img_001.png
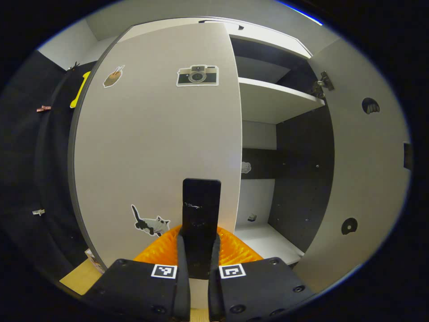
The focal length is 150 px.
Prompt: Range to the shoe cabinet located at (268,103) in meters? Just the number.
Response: 0.323

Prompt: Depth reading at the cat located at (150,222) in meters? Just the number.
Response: 0.160

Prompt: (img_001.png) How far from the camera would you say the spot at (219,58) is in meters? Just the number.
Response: 0.181

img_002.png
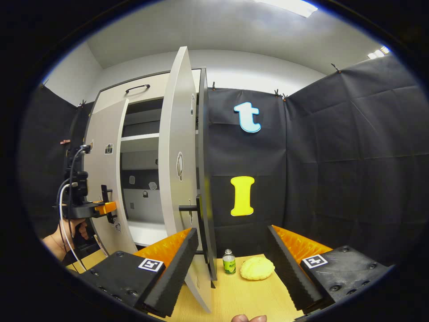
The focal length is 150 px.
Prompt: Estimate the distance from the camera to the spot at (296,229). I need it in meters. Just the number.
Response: 0.851

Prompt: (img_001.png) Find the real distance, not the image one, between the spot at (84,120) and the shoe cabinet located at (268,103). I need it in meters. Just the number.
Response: 0.402

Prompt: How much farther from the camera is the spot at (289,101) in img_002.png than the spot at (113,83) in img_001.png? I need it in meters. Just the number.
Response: 0.917

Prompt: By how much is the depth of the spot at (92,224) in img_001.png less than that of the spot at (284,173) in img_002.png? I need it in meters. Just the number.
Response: 0.899

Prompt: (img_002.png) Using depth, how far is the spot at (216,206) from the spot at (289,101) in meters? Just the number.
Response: 1.194

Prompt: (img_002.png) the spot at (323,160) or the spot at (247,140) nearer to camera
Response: spot at (323,160)

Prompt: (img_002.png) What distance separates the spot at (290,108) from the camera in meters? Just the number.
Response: 1.070

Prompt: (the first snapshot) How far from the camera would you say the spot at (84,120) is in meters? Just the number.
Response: 0.149

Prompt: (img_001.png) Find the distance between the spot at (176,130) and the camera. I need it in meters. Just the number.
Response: 0.161

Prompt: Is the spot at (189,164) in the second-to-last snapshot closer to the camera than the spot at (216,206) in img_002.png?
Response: yep

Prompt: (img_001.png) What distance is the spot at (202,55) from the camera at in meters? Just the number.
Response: 0.179

